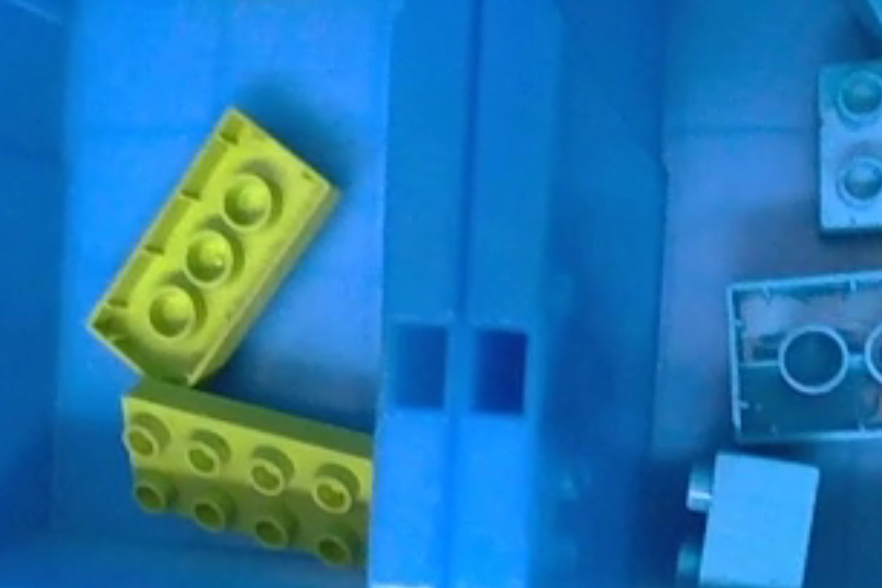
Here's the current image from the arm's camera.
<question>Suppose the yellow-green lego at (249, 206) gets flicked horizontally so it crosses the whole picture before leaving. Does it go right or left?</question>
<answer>Right.</answer>
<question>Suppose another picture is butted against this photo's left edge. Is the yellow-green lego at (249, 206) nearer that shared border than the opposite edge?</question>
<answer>Yes.</answer>
